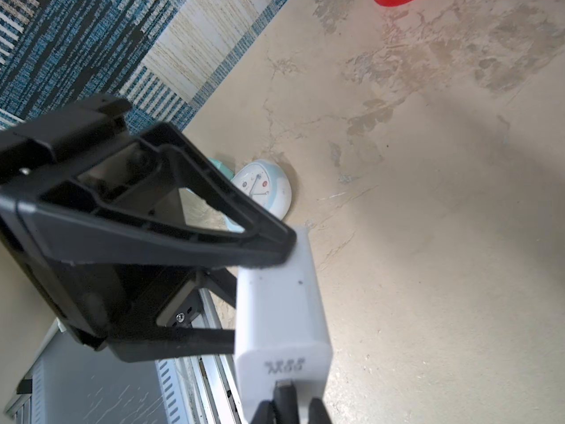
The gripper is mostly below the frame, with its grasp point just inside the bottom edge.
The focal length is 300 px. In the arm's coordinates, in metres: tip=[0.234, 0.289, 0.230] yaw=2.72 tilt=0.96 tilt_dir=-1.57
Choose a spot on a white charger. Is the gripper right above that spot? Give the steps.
White charger: at (282, 318)
Spot straight below the gripper: (293, 421)
Gap right in the picture ≈ 0.003 m
Gap up in the picture ≈ 0.028 m
Picture right, in the arm's axes = (cos(yaw), sin(yaw)) = (cos(2.72), sin(2.72)) = (-0.912, 0.409)
Picture up, in the arm's axes = (-sin(yaw), cos(yaw)) = (-0.409, -0.912)
Move = gap right × picture right + gap up × picture up = 0.003 × (-0.912, 0.409) + 0.028 × (-0.409, -0.912) = (-0.014, -0.024) m
Goal = tip + move = (0.234, 0.289) + (-0.014, -0.024) = (0.220, 0.265) m
Length of the move = √((-0.014)² + (-0.024)²) = 0.028 m
Lined up (within 0.02 m)? 0.028 ≥ 0.02, so no
